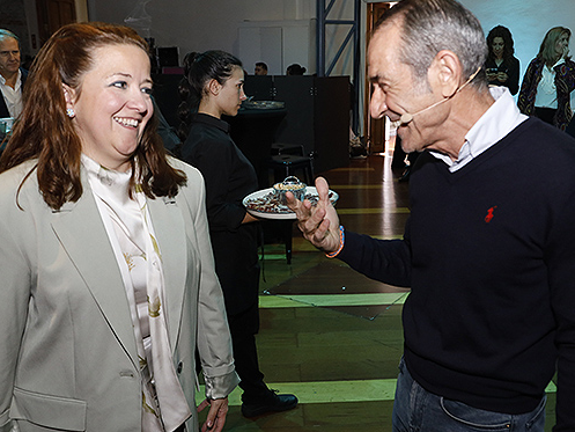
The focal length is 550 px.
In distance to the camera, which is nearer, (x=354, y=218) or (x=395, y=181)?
(x=354, y=218)

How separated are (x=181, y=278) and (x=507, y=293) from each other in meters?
0.73

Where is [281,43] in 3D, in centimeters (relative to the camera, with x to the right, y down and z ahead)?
(-10, -305, 967)

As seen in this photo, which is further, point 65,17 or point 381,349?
point 65,17

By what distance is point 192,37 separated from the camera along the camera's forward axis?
35.3ft

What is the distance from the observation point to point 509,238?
1.05 m

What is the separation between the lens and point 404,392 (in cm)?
132

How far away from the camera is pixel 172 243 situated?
1.32 metres

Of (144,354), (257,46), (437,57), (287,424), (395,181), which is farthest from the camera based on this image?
(257,46)

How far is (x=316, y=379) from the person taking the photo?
112 inches

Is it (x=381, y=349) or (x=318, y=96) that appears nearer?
(x=381, y=349)

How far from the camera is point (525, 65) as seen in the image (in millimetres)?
8499

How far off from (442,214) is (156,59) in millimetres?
8477

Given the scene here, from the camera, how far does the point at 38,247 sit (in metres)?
1.17

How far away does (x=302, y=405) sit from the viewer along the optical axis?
2621 mm

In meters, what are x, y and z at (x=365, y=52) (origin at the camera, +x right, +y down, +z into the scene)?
(1.37, -2.89, 9.67)

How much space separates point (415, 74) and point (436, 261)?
40cm

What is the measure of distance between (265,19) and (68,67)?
378 inches

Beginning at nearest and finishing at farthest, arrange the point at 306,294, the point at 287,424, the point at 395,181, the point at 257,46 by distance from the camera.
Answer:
the point at 287,424, the point at 306,294, the point at 395,181, the point at 257,46

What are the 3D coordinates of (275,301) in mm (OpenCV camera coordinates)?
(-79, 587, 3759)

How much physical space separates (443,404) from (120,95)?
3.23ft

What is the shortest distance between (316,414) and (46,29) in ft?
32.8

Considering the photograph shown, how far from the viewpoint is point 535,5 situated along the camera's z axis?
26.8ft
